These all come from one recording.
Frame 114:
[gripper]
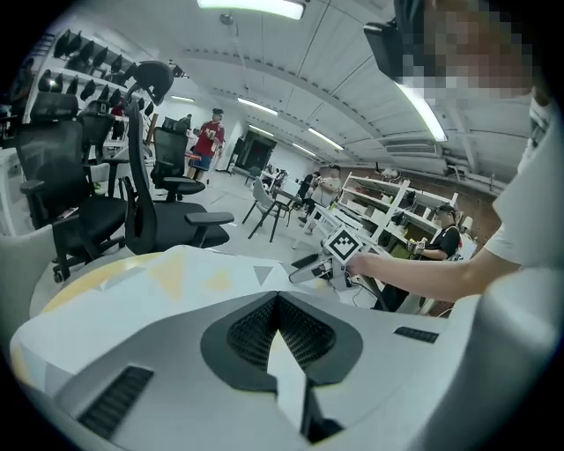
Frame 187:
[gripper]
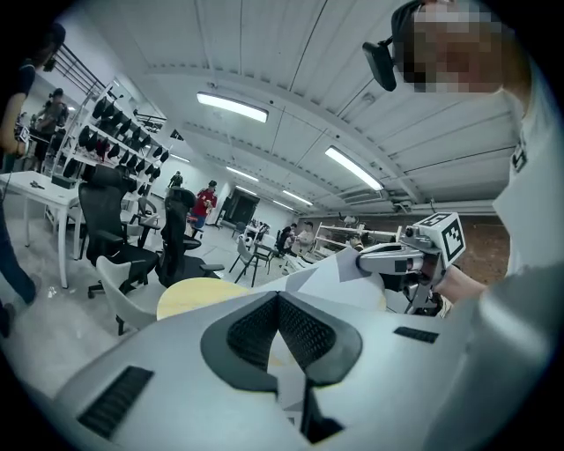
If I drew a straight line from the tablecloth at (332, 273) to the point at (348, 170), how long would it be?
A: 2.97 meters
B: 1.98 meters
A
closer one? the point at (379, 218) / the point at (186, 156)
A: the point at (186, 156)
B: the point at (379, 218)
B
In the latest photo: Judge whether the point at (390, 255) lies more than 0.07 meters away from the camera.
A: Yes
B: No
A
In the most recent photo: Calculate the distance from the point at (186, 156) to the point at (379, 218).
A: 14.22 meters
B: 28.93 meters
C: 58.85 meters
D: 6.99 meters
D
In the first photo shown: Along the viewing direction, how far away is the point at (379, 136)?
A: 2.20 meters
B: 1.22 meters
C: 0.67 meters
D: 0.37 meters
A
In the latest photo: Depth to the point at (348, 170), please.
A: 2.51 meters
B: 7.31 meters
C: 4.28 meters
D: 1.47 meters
A
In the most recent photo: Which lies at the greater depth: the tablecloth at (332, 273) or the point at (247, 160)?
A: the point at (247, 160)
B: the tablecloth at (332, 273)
A
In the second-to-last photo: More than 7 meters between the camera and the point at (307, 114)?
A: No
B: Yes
A
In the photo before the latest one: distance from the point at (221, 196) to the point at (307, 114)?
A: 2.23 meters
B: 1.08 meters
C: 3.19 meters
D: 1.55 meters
C
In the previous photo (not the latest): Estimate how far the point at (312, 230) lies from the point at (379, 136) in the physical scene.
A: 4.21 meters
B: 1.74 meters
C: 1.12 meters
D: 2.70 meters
D
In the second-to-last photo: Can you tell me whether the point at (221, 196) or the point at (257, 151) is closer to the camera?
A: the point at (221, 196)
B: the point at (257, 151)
A
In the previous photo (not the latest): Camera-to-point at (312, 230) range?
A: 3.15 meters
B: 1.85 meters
A
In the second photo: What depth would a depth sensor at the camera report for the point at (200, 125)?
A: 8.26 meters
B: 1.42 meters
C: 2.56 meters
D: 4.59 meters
C
